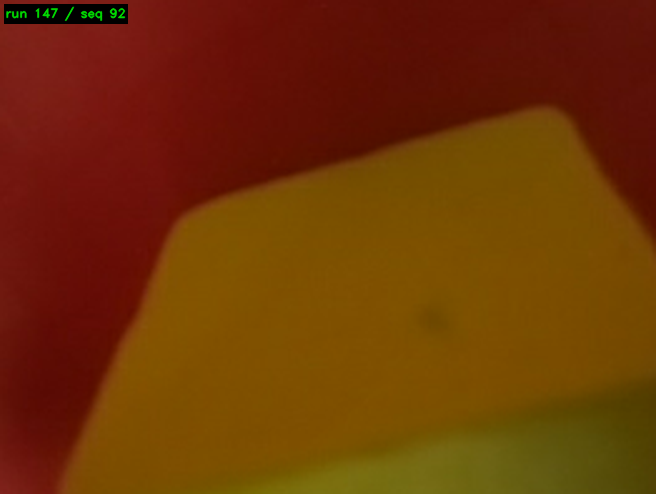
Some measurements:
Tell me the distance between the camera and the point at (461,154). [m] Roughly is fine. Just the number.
0.05
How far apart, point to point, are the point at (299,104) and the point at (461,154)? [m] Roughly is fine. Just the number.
0.01
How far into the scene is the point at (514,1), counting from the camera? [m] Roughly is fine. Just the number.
0.05
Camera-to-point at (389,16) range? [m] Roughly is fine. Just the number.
0.05
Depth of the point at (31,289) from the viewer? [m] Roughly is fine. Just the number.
0.06
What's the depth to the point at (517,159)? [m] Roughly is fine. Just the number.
0.05
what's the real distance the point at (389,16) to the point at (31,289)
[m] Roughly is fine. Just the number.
0.03
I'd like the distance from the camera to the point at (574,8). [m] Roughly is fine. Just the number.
0.05
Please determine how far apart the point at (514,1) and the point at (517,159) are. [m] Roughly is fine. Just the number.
0.01
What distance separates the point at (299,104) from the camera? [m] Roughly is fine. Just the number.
0.06
